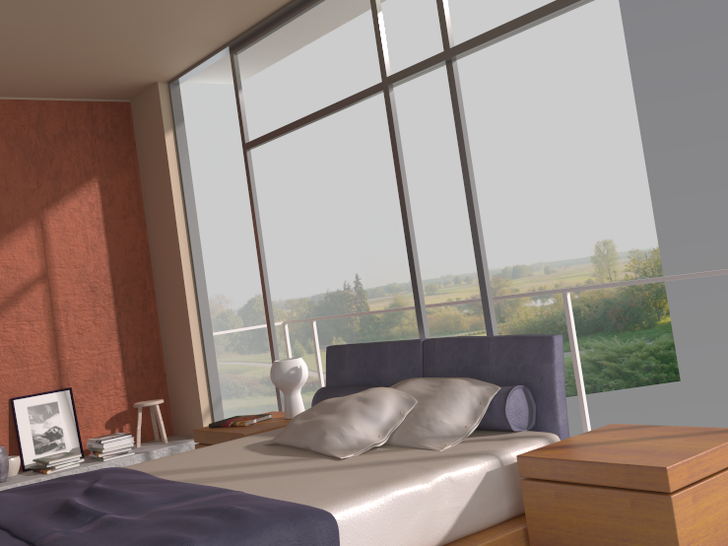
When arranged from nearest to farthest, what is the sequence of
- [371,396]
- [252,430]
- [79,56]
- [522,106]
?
[371,396]
[252,430]
[79,56]
[522,106]

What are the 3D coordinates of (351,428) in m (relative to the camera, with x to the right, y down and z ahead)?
(-0.05, 0.66, 3.75)

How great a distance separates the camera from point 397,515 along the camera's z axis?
116 inches

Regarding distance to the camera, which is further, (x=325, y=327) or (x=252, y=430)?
(x=325, y=327)

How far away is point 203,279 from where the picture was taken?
7.09 meters

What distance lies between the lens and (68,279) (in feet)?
23.1

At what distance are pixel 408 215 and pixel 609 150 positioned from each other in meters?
20.1

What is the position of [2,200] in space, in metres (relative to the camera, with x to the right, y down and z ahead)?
(-2.80, -0.56, 6.81)

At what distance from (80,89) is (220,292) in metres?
17.3

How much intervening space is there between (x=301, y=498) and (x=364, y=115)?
851 inches

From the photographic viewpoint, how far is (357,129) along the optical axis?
944 inches

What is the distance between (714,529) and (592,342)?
21.5 metres

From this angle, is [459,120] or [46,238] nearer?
[459,120]

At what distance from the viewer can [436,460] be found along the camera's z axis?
3.27 m

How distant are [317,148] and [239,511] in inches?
855

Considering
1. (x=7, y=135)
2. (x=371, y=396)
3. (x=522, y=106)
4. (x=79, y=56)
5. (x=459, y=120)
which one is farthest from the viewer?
(x=522, y=106)

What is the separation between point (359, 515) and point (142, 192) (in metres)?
5.22

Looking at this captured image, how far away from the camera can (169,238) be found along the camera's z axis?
7.15m

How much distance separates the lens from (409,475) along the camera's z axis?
3088mm

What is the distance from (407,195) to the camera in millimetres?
4943

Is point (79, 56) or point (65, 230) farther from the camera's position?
point (65, 230)

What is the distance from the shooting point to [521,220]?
23758mm

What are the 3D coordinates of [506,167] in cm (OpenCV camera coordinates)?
(392, -290, 2380)
